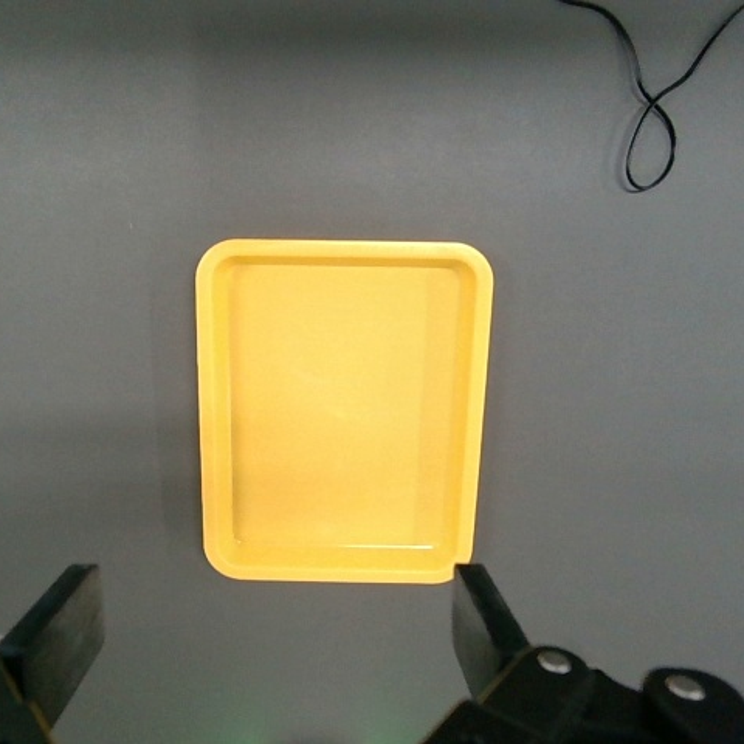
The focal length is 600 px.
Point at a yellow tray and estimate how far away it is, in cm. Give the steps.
Pixel: (343, 349)
Opposite edges: (340, 581), (345, 243)
Size in pixels = sqrt((345 - 340)**2 + (581 - 243)**2) = 338 px
Physical size ~ 32.9 cm
Distance = focal length * physical size / size in pixels = 600 * 32.9 / 338 = 58.4 cm
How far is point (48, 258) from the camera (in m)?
0.56
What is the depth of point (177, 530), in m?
0.62
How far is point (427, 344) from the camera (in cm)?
56.5
